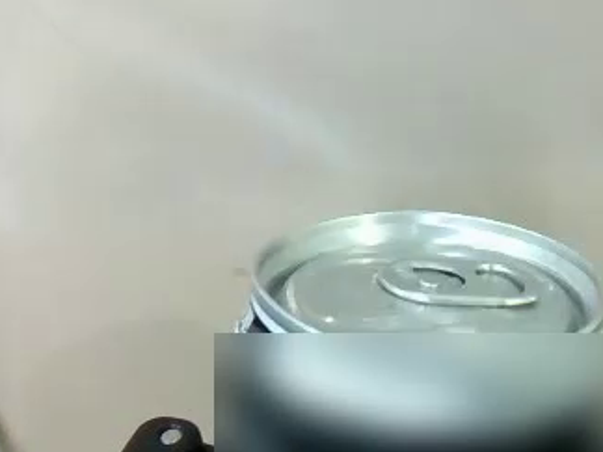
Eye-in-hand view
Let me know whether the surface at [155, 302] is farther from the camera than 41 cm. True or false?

False.

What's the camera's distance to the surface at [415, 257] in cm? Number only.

14.6

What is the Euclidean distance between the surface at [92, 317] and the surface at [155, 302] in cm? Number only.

2.5

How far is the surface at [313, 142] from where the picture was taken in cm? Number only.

20.8

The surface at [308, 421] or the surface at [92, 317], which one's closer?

surface at [308, 421]

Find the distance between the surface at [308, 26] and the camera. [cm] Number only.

20.5

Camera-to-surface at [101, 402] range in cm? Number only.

22.7

